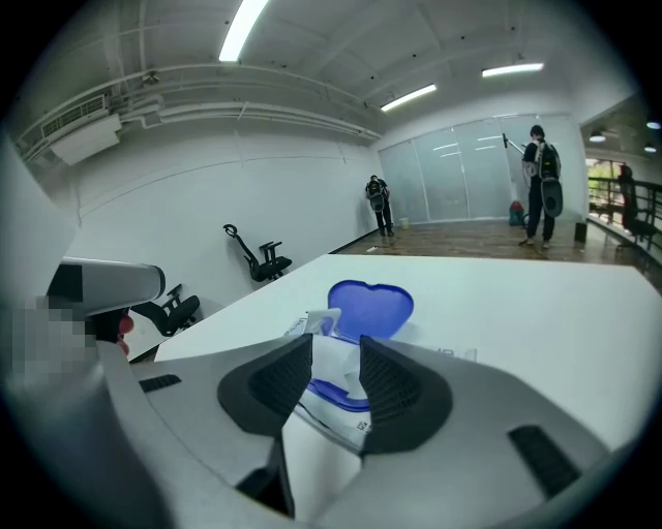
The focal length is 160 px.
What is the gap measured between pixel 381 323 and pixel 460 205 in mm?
4331

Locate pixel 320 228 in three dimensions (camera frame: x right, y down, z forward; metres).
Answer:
(-0.241, -0.650, 2.956)

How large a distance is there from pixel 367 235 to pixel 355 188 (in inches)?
47.20

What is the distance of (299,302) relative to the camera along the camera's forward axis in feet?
0.997

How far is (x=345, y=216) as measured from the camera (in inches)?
133.33

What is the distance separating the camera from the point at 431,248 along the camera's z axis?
213.0 cm

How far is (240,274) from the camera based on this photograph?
6.786ft

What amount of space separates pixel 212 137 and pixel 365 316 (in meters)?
3.021

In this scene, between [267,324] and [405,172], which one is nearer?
[267,324]

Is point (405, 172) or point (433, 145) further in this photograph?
point (405, 172)

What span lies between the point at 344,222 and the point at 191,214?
2.784 meters

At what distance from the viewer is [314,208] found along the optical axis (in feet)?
9.400

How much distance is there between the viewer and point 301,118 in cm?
208.8

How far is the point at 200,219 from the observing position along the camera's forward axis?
1682mm

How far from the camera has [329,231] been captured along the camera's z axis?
311.3 centimetres

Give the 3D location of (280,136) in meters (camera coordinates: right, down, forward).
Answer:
(-0.942, -2.288, 2.306)

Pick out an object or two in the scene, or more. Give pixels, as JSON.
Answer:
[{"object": "white wipe", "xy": [322, 318]}]

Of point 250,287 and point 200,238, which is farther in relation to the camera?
point 250,287
